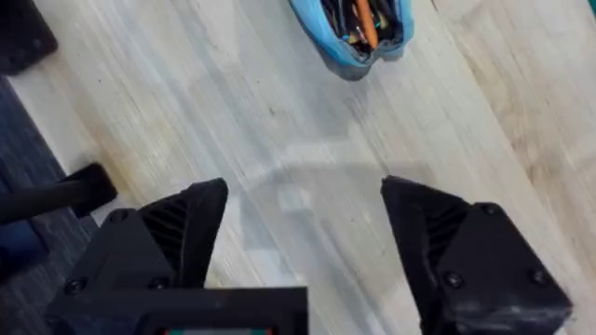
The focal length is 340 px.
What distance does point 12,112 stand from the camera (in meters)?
1.23

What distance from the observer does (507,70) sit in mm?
369

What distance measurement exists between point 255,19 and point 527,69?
0.30 metres

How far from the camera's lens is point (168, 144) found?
38.1 centimetres

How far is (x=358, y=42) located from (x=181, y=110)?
0.20 metres

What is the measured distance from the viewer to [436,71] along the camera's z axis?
0.37 m

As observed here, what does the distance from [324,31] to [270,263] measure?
0.25 meters

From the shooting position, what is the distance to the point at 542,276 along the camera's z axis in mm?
107

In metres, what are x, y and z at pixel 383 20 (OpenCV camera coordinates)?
(0.081, -0.143, 0.342)

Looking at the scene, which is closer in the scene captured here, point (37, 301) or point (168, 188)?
point (168, 188)

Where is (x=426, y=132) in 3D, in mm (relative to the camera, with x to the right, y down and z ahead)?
(137, -33, 375)

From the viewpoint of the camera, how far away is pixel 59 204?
0.33 meters

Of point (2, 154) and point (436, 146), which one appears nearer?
point (436, 146)

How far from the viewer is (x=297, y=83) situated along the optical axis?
1.227 feet

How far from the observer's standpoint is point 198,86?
0.38 metres

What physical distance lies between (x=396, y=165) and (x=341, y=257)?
0.12m

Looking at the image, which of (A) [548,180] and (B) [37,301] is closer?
(A) [548,180]

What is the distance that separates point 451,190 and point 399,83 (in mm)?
132

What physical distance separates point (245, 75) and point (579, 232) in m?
0.41

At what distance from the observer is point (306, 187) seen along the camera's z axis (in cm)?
38.1

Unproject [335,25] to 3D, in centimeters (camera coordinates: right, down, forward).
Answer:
(3.2, -13.0, 32.1)
